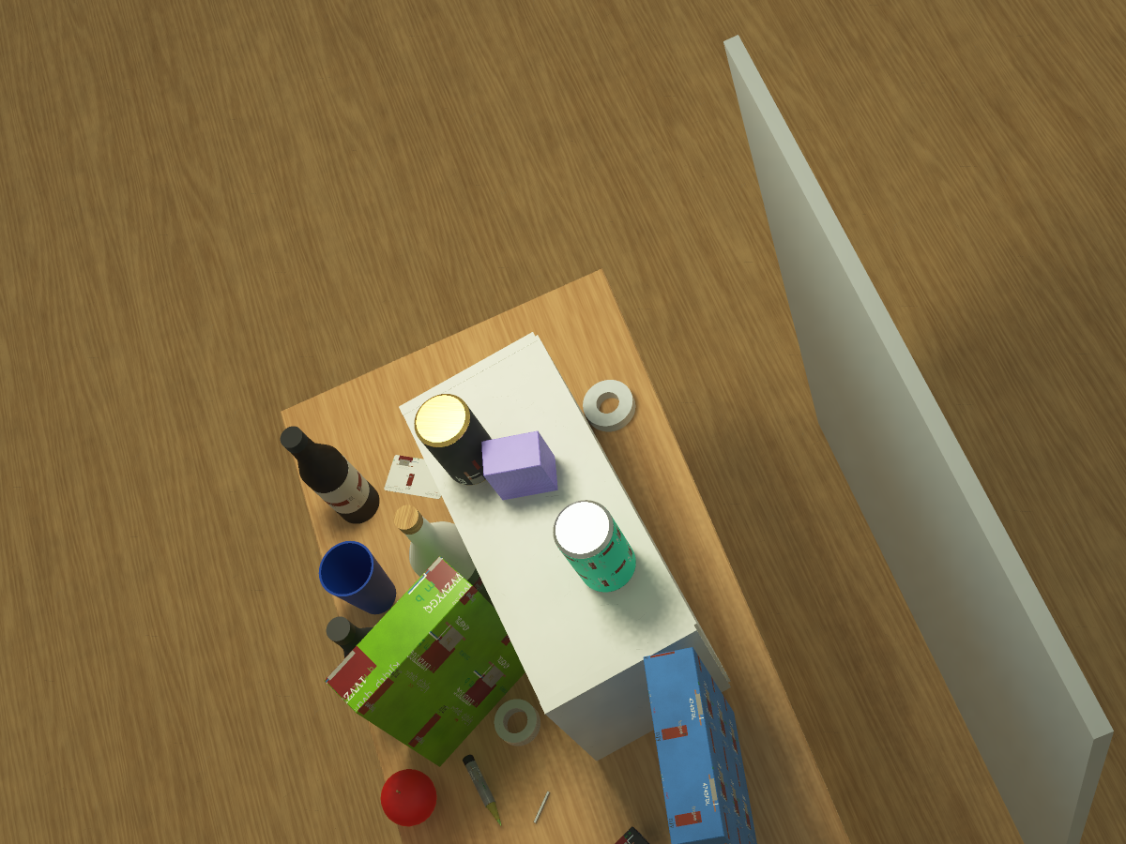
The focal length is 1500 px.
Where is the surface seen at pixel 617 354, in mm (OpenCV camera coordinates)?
(76, -94, 2081)

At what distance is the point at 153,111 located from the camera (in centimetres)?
361.0

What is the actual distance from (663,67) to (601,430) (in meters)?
1.479

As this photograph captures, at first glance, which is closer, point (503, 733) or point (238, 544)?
point (503, 733)

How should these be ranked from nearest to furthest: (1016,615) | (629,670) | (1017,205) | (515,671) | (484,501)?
(1016,615) → (629,670) → (484,501) → (515,671) → (1017,205)

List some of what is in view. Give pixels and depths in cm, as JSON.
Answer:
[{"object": "card", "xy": [411, 477], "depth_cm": 208.2}]

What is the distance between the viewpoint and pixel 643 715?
5.860ft

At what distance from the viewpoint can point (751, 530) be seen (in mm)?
2784

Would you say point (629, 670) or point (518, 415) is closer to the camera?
point (629, 670)

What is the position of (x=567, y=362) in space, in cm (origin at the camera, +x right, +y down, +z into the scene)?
(0.6, -8.3, 209.6)

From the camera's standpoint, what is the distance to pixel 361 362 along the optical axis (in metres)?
3.158

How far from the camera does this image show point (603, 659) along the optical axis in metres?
1.647

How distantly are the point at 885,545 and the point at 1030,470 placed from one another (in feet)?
1.096

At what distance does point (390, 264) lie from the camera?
3244 mm

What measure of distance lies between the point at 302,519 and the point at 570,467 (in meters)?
1.398

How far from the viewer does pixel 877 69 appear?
3.134m

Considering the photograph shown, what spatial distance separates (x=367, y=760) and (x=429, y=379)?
960 millimetres

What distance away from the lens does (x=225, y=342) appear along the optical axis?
3269 mm
